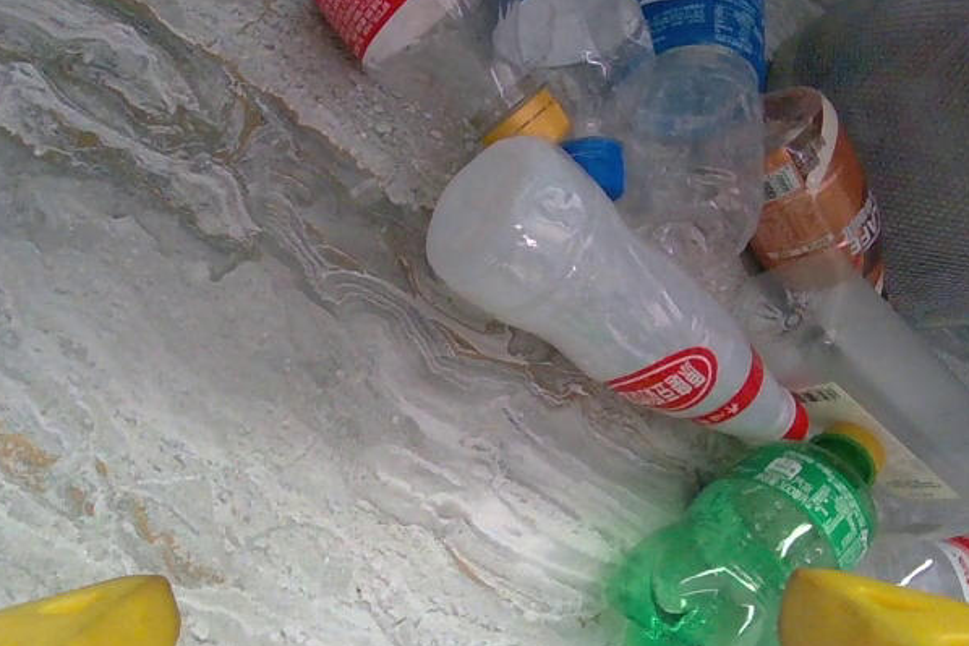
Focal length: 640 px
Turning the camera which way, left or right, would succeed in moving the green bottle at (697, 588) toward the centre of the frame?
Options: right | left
right
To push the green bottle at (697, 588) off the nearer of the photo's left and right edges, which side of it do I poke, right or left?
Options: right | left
left
